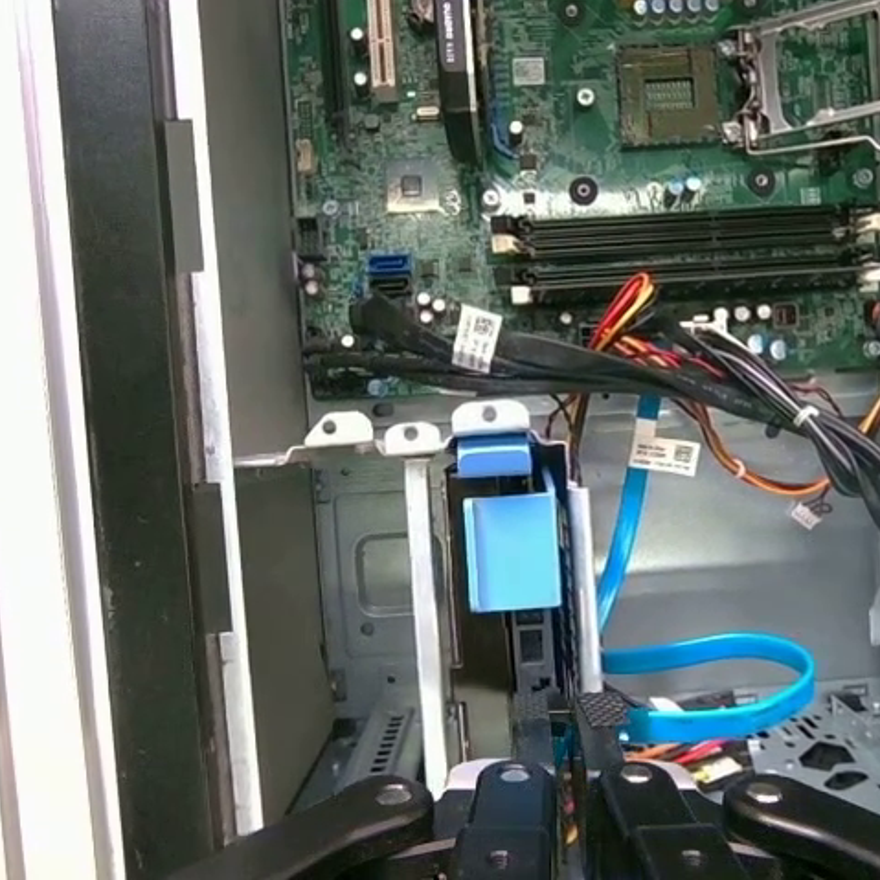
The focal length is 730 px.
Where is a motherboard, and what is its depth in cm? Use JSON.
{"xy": [506, 155], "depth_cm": 29.9}
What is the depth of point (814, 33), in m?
0.300
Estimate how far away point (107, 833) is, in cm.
14.9
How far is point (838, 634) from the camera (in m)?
0.326
